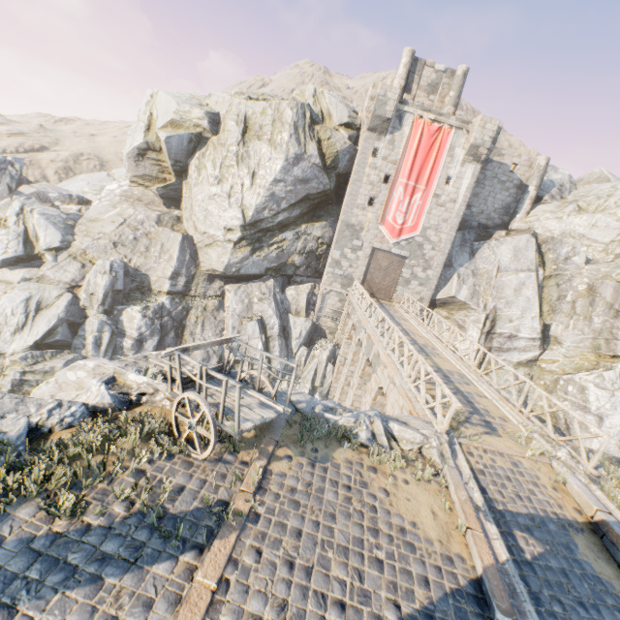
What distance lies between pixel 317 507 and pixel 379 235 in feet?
72.3

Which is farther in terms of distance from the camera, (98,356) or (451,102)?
(451,102)

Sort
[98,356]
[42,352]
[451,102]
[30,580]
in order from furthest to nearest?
[451,102]
[98,356]
[42,352]
[30,580]

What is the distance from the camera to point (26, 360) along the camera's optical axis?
56.0ft

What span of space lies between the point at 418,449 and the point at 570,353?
69.8 ft

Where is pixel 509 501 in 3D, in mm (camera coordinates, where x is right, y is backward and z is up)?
(4573, -7121, -4395)

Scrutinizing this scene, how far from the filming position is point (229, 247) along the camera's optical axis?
945 inches

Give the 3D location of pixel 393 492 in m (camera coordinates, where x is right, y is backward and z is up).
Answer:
(1.66, -6.14, -3.61)

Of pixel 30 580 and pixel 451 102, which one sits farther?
pixel 451 102

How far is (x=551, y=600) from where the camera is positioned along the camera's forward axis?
215 inches

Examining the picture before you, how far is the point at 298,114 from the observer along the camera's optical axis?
23594 millimetres

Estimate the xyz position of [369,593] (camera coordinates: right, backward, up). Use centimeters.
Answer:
(82, -427, -390)

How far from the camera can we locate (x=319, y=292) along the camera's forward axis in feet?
89.1

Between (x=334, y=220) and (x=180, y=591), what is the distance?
2504 cm

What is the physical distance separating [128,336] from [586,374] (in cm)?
3073

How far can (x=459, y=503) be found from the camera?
6.11m

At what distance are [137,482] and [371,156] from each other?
25593mm

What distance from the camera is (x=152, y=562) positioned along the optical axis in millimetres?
3947

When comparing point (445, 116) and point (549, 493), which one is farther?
point (445, 116)

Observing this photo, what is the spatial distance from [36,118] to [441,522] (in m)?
88.8

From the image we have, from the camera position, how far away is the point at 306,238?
25.7m

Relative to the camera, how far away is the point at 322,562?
14.8 feet

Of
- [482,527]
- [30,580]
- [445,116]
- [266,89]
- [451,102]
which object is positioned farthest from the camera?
[266,89]
